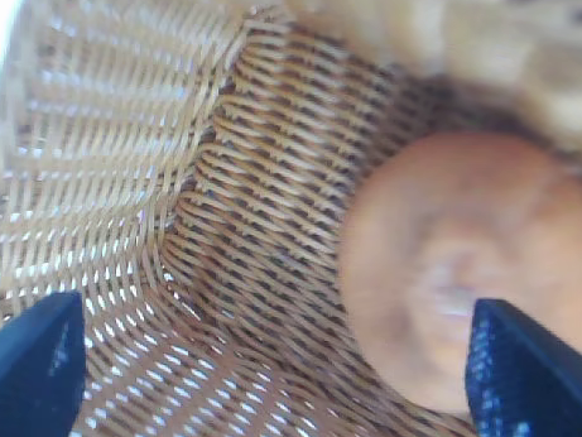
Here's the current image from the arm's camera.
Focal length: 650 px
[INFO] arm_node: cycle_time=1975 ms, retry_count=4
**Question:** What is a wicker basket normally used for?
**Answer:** It is normally used for holding or carrying things.

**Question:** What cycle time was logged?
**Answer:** The logged cycle time was 1975 ms.

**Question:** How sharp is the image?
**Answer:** Soft and partly blurry.

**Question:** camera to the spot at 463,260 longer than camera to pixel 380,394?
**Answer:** no

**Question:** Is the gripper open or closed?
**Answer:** It is open.

